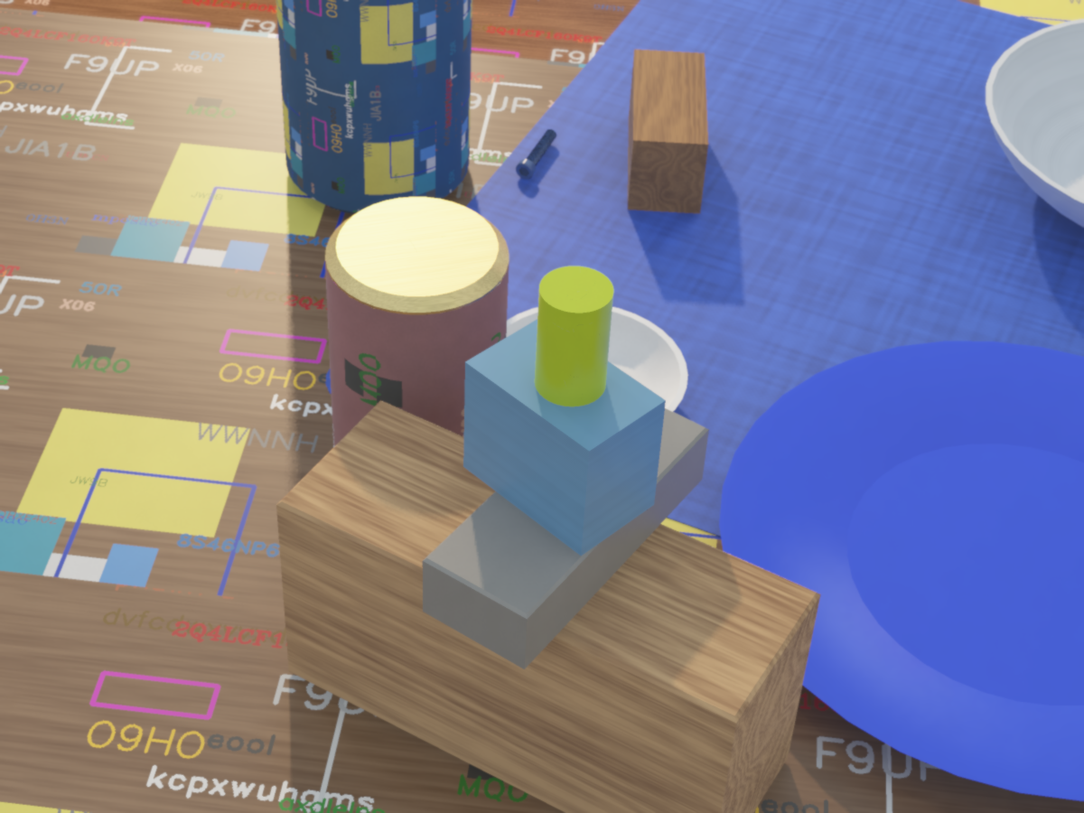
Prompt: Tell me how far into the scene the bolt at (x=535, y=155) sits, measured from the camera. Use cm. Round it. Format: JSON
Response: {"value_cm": 93}

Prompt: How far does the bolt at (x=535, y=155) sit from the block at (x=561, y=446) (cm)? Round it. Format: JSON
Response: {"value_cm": 38}

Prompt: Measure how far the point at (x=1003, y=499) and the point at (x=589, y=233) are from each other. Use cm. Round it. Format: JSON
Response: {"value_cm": 24}

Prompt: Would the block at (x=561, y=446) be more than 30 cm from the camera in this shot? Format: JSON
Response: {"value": true}

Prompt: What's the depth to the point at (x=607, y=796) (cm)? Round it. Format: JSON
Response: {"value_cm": 64}

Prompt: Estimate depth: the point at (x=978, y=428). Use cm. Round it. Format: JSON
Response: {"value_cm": 80}

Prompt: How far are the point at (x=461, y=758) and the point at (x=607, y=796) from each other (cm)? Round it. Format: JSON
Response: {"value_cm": 6}

